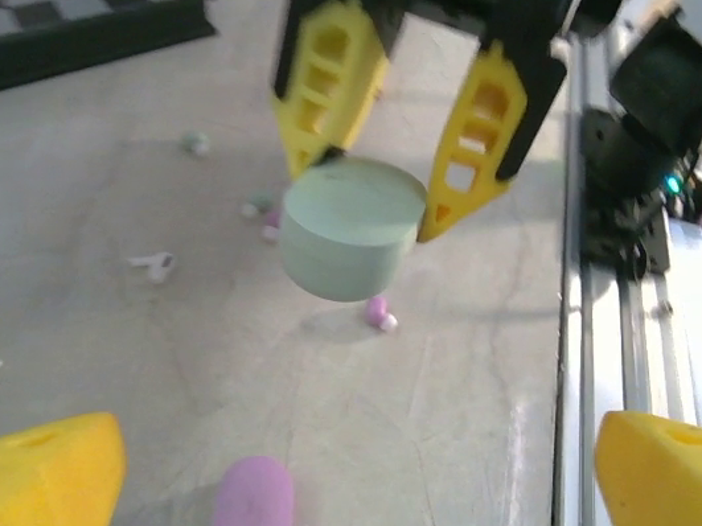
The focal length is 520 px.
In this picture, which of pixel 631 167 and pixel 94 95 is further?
pixel 94 95

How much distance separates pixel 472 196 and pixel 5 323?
1.059 ft

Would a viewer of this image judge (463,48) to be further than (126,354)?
Yes

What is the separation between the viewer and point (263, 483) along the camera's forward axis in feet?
0.93

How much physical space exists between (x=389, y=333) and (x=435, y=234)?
7.93 inches

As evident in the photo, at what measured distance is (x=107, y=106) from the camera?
465 mm

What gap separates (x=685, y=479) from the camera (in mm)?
69

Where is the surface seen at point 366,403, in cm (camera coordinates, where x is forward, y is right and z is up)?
(33.2, 1.0, -8.9)

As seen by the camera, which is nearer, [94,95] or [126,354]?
[126,354]

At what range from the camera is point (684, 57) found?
34.6cm

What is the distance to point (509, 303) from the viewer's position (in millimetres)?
386

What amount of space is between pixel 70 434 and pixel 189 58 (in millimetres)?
509

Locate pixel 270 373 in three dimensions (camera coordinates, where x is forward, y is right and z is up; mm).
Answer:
(338, -52, -71)

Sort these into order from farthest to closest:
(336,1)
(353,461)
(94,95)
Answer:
(94,95) → (353,461) → (336,1)

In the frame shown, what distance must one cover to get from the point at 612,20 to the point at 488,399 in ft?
0.82

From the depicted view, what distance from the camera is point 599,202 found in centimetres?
44.5

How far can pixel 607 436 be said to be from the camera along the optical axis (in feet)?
0.30

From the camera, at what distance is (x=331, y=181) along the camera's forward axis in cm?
16.3

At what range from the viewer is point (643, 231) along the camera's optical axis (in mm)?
426

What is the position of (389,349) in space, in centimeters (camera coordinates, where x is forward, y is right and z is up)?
(35.5, 2.6, -5.9)

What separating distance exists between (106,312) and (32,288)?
56 millimetres

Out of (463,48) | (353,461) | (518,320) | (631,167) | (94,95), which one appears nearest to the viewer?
(353,461)

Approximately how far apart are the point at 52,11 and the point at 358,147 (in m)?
0.31
